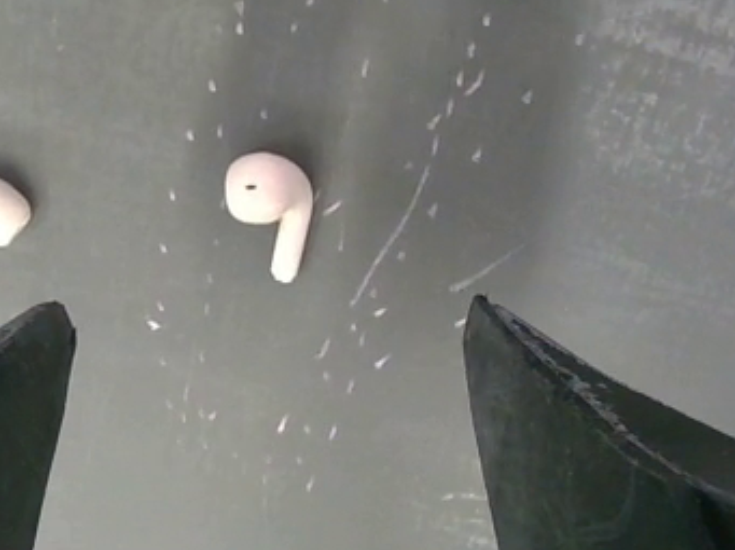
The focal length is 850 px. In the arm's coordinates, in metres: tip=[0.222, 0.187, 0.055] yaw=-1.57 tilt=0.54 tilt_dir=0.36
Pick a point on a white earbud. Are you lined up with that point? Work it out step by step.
White earbud: pixel (268, 188)
Going straight down, the gripper lands at: (308, 232)
Error right in the image ≈ -0.008 m
Error up in the image ≈ 0.012 m
Image right, in the arm's axes = (cos(yaw), sin(yaw)) = (cos(-1.57), sin(-1.57)) = (0.001, -1.000)
Image up, in the arm's axes = (-sin(yaw), cos(yaw)) = (1.000, 0.001)
Move = error right · image right + error up · image up = -0.008 · (0.001, -1.000) + 0.012 · (1.000, 0.001) = (0.012, 0.008) m
New position = tip + move = (0.222, 0.187) + (0.012, 0.008) = (0.234, 0.195) m
Distance to move = √(0.012² + 0.008²) = 0.014 m
Lined up (within 0.02 m)? 0.014 < 0.02, so yes
